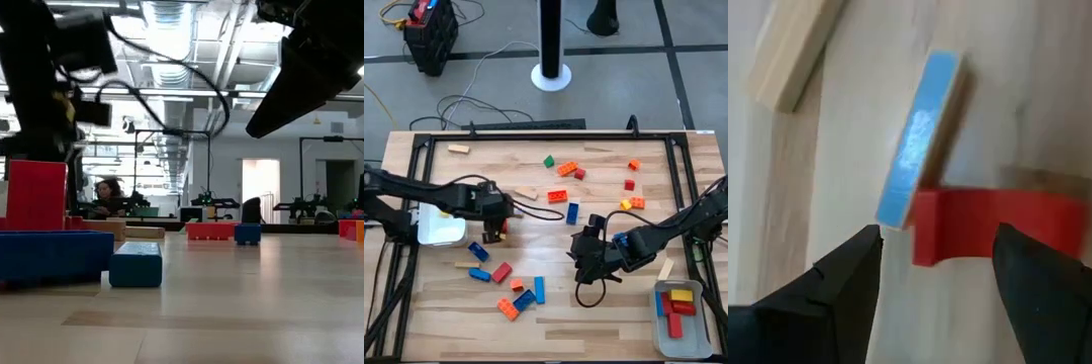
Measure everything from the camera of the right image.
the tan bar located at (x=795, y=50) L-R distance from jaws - 2.4 inches left
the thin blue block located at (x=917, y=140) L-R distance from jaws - 0.2 inches left
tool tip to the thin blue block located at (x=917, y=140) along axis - 1.2 inches
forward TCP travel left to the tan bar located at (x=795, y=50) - 2.6 inches
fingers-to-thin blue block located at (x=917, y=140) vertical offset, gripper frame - 1.1 inches up
